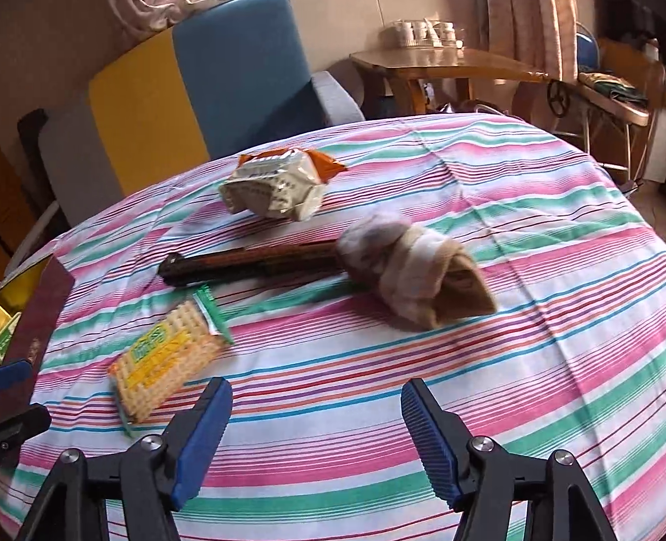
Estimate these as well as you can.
- measured depth of point (x=502, y=366): 14.5 centimetres.
- farther from viewpoint point (x=315, y=159) vs point (x=293, y=64): Point (x=293, y=64).
- point (x=387, y=395) distance to camera: 15.0 centimetres.
- point (x=237, y=238) depth estimate: 27.6 centimetres.
- point (x=230, y=98) distance from viewpoint: 78.1 centimetres.
- point (x=459, y=482) depth (from camera): 5.8 centimetres.
- point (x=237, y=238) → point (x=459, y=482) length: 26.5 centimetres.
